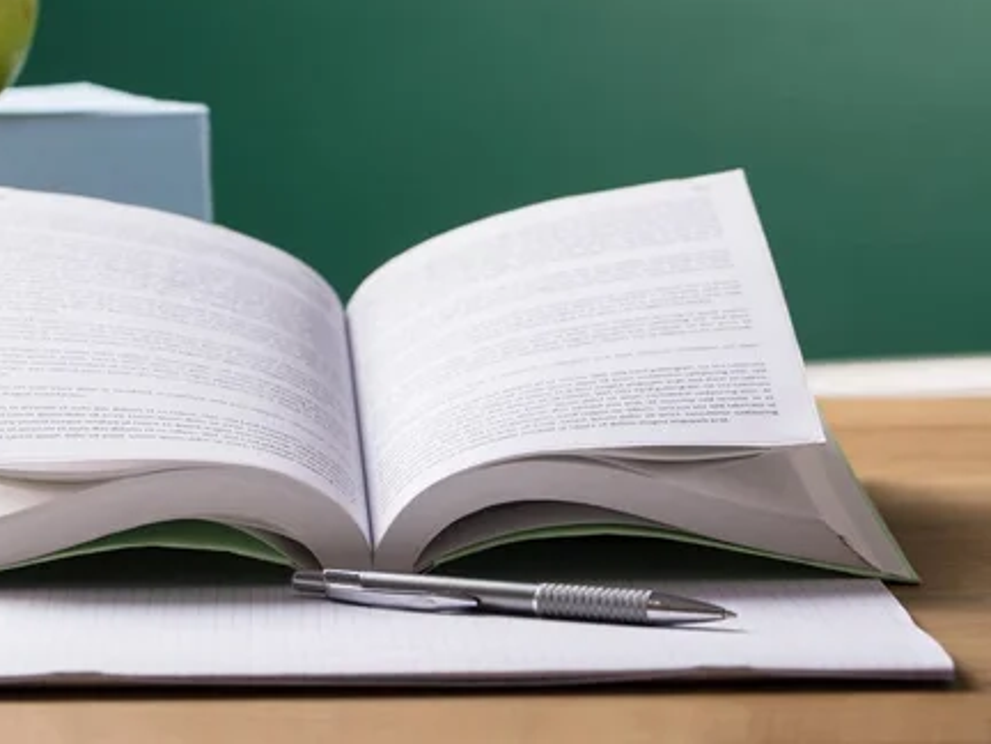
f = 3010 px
How far is it from the pen clip located at [402, 600] over to the notebook located at [377, 634]? [cm] Reply in plain English. About 3 centimetres apart.
Checking: how far is the notebook from my camera right now? [cm] Reply in plain English. Roughly 82 centimetres.
If I'm looking through this camera, how far away is the silver pen? [cm] Reply in plain English. Approximately 84 centimetres.
What is the depth value of the pen clip? [cm] Reply in plain English. It's 85 centimetres away.
I'm wondering how far the point at [657, 306] is from the silver pen located at [505, 598]. [cm] Reply in plain English. The distance is about 13 centimetres.
